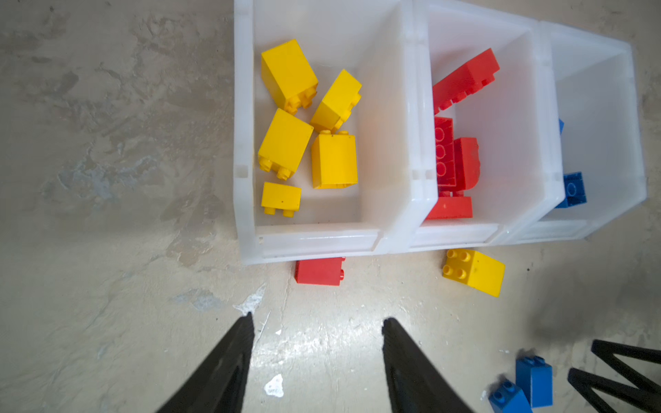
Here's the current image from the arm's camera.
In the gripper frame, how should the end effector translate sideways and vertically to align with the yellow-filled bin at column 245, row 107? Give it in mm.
44 mm left, 73 mm up
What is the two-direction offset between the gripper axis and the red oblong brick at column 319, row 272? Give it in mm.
2 mm left, 50 mm down
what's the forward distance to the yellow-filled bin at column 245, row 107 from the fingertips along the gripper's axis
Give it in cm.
Roughly 7.9 cm
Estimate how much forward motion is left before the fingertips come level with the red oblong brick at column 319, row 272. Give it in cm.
Roughly 8.7 cm
